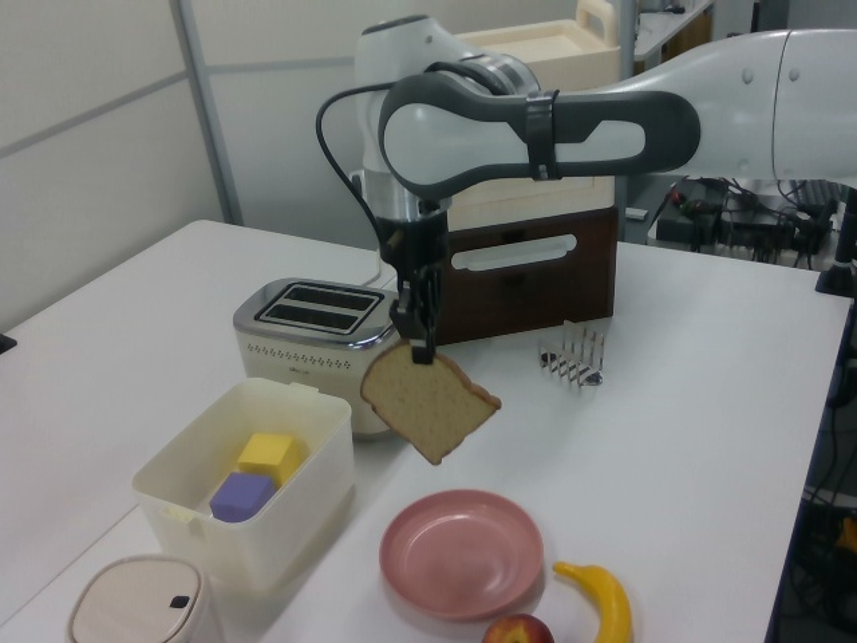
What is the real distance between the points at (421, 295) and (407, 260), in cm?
4.8
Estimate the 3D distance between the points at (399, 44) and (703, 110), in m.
0.28
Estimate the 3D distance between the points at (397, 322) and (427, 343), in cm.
6.7
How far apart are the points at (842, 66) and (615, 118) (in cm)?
15.4
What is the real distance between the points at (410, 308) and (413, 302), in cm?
3.3
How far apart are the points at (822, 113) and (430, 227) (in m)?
0.38
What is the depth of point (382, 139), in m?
0.67
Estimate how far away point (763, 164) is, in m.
0.61
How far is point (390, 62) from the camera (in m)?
0.74
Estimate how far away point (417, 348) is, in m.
0.90
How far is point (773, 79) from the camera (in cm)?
57.9
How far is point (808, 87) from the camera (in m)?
0.56
